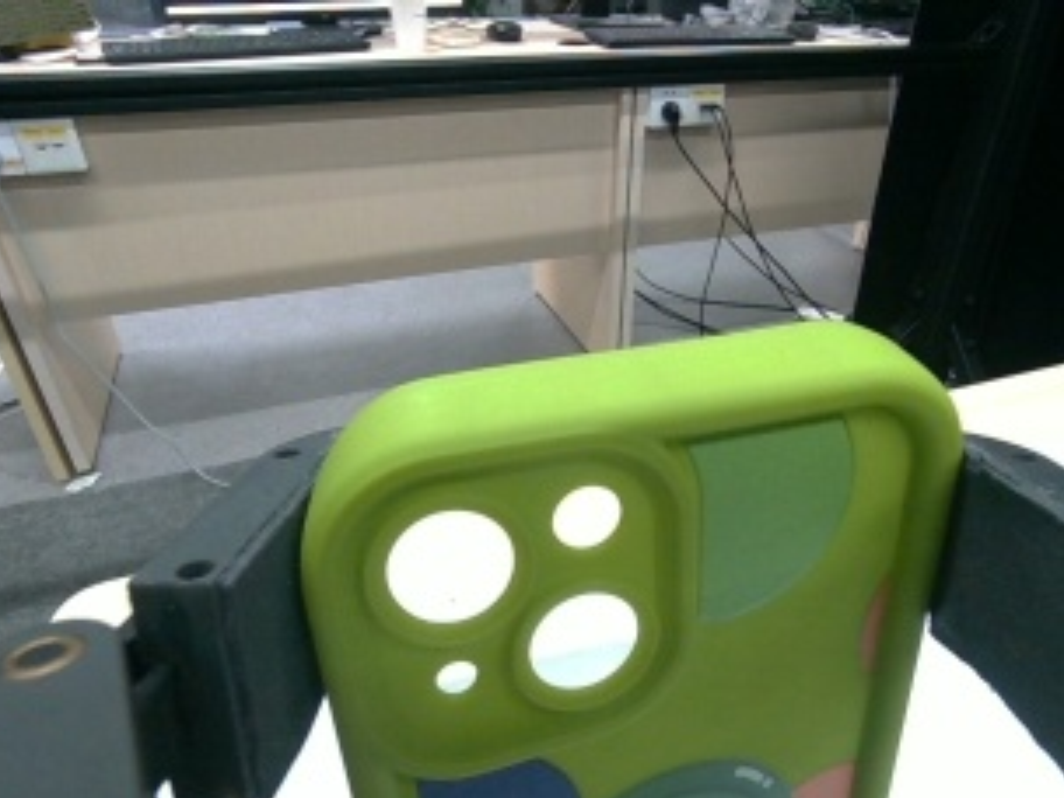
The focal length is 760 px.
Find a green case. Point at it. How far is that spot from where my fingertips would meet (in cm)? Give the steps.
Where the fingertips would meet: pixel (648, 464), depth ≈ 11.2 cm
Green case: pixel (624, 533), depth ≈ 8.1 cm
Forward = object depth - fingertip depth = 8.1 - 11.2 = -3.1 cm
Right of the fingertips ≈ -0.5 cm
Down from the fingertips ≈ 0.6 cm
Straight-line distance = √(forward² + right² + down²) = √((-3.1)² + (-0.5)² + 0.6²) = 3.2 cm
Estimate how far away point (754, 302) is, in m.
2.177
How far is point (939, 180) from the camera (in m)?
1.344
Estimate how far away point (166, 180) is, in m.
1.335
